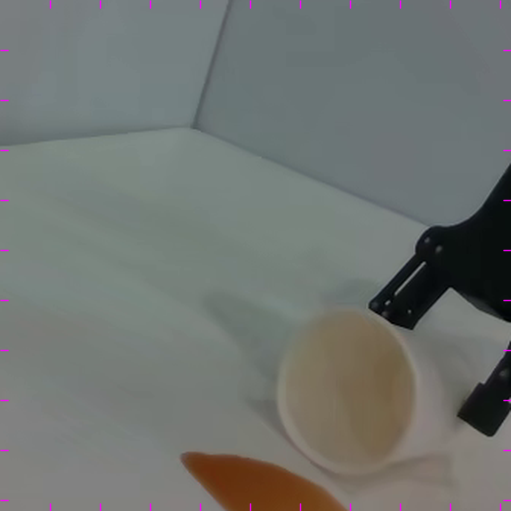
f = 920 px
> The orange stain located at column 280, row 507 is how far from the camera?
Around 0.374 m
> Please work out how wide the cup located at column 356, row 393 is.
Around 0.076 m
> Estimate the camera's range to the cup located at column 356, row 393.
Around 0.433 m
